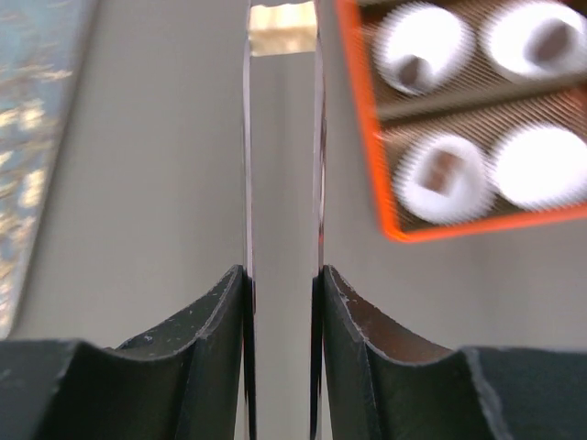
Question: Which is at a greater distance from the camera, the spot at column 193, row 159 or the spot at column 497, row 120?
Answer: spot at column 193, row 159

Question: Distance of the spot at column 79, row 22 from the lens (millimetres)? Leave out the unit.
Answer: 389

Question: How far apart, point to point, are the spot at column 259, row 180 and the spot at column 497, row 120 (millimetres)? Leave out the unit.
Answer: 221

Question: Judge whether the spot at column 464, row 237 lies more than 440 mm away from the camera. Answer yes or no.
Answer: No.

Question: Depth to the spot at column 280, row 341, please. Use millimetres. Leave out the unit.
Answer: 336

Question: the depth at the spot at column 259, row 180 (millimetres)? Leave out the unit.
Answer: 351

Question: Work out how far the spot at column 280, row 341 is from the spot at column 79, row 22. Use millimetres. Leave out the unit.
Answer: 402

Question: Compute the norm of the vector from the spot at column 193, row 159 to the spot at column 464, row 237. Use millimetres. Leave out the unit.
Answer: 269

